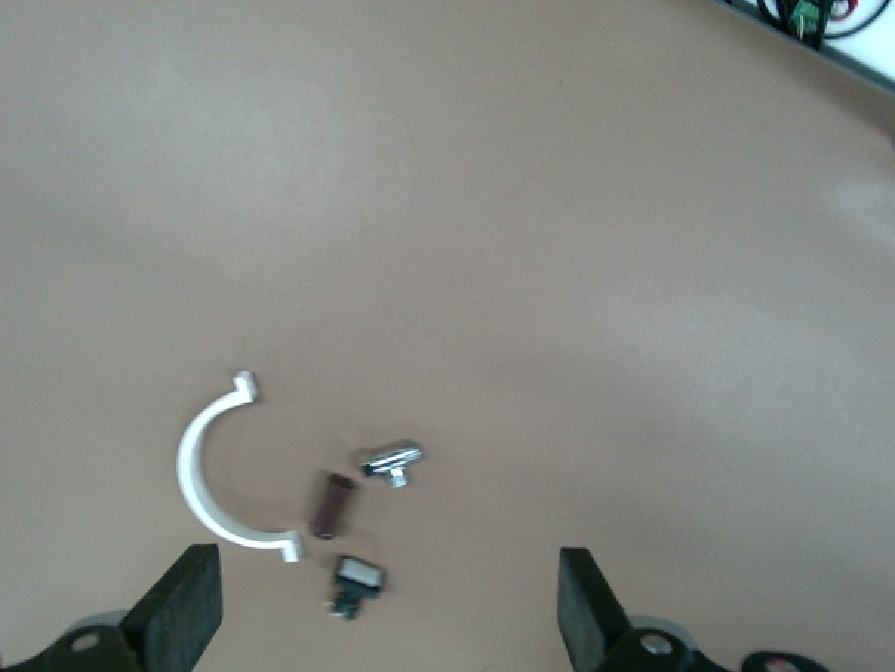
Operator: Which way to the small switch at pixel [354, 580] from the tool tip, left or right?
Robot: left
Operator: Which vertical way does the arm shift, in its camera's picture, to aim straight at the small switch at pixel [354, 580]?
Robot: down
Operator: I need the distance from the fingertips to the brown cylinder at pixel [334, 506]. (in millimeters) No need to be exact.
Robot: 422mm
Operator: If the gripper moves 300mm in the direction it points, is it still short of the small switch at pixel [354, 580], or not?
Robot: yes
